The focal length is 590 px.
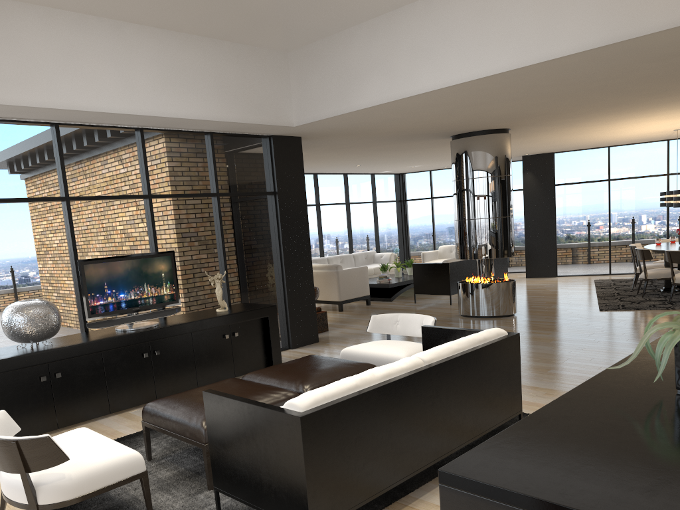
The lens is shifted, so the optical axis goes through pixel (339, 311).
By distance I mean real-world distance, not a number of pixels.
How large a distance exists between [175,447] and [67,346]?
1.42 m

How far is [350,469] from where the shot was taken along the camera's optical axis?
289cm

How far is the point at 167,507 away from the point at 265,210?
4628 mm

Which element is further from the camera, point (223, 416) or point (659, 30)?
point (659, 30)

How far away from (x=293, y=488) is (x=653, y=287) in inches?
378

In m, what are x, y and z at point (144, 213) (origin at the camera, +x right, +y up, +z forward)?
(-2.09, 1.04, 6.26)

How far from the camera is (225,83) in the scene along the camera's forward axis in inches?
241

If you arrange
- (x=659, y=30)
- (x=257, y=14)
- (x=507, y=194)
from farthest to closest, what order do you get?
(x=507, y=194) > (x=257, y=14) > (x=659, y=30)

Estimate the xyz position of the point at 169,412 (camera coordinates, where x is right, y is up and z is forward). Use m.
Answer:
(-1.14, -0.68, 3.91)

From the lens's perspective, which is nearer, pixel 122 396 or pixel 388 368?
pixel 388 368

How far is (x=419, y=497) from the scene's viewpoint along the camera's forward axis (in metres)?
3.38

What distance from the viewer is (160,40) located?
5.60 meters

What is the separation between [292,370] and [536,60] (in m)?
3.16

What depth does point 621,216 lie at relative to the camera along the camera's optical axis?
41.1 ft

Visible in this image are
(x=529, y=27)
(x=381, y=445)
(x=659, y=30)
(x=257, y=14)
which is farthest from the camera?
(x=257, y=14)

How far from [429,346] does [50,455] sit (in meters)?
2.73

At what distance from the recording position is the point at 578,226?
1289 centimetres

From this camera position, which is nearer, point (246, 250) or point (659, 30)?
point (659, 30)

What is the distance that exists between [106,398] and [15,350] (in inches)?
33.8

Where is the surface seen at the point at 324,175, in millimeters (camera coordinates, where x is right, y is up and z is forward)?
(-360, 3124, 13514)

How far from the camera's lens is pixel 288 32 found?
625cm

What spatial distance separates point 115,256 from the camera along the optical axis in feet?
18.2

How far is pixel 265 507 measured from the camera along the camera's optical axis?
2952 millimetres
